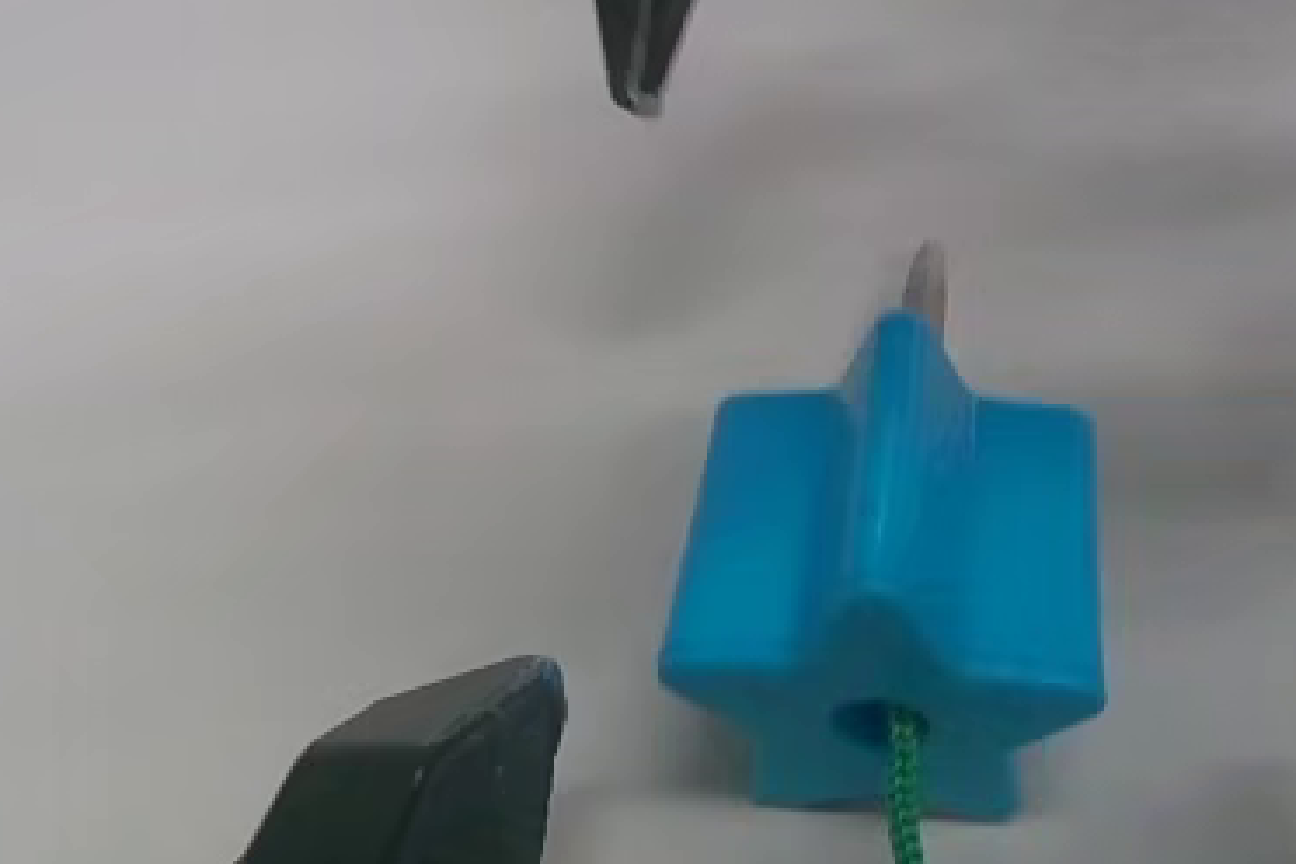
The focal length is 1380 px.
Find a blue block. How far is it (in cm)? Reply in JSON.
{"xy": [890, 569], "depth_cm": 9.5}
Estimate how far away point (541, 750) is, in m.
0.10
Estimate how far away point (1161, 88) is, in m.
0.18
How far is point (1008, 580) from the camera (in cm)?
10.3
